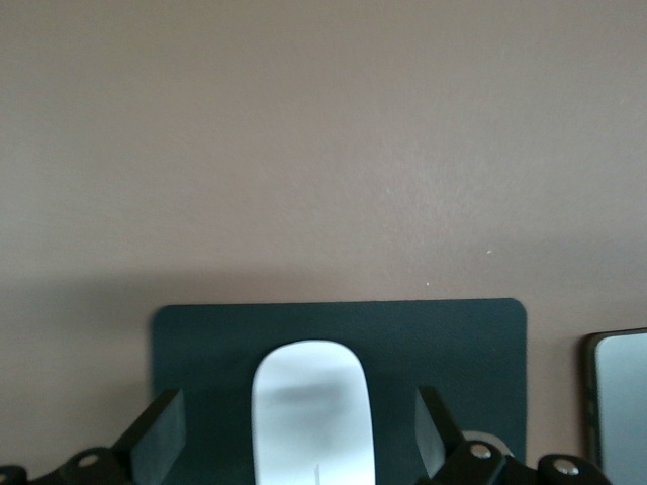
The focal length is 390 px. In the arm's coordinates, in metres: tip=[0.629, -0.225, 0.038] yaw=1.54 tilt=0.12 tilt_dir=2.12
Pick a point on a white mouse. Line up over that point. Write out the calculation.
White mouse: at (311, 409)
Where the gripper would land: (299, 366)
Error right in the image ≈ 0.006 m
Error up in the image ≈ -0.021 m
Image right, in the arm's axes = (cos(yaw), sin(yaw)) = (cos(1.54), sin(1.54)) = (0.031, 1.000)
Image up, in the arm's axes = (-sin(yaw), cos(yaw)) = (-1.000, 0.031)
Move = error right × image right + error up × image up = 0.006 × (0.031, 1.000) + (-0.021) × (-1.000, 0.031) = (0.021, 0.005) m
New position = tip + move = (0.629, -0.225) + (0.021, 0.005) = (0.650, -0.220) m
Length of the move = √(0.021² + 0.005²) = 0.022 m
Lined up before moving (within 0.02 m)? 0.022 ≥ 0.02, so no
